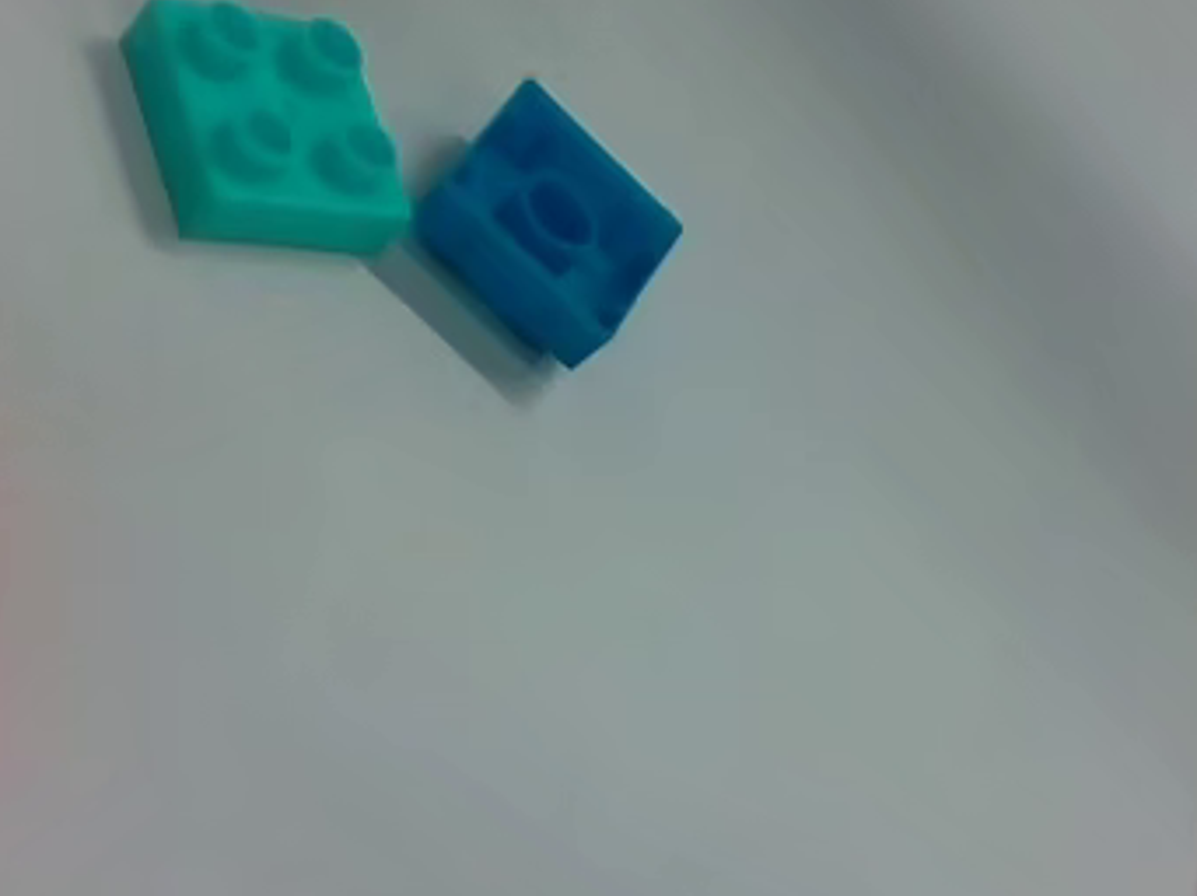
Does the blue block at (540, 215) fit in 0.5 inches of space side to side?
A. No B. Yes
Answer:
A. No
